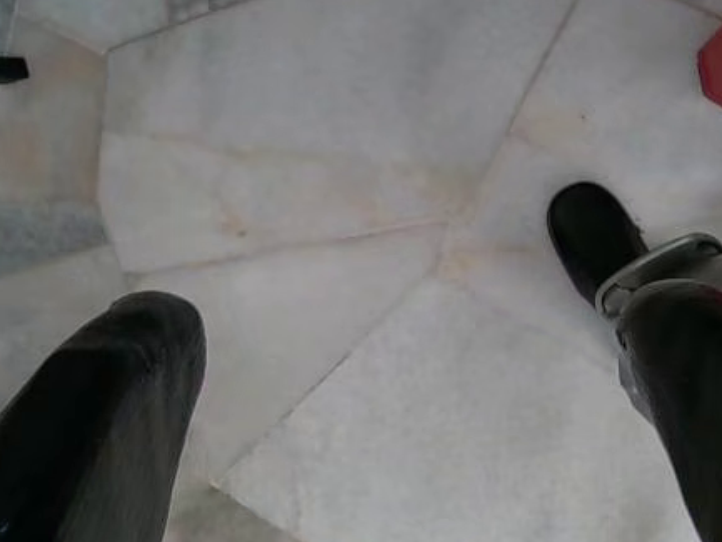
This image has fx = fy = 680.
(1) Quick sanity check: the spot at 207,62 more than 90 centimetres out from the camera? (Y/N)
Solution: N
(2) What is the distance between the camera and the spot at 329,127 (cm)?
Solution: about 65.4 centimetres
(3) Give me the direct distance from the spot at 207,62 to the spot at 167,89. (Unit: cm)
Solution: about 5.0 centimetres
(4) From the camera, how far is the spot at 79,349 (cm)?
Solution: about 7.7 centimetres
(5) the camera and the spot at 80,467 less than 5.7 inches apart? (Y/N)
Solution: Y
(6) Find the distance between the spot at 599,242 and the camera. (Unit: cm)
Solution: about 56.9 centimetres
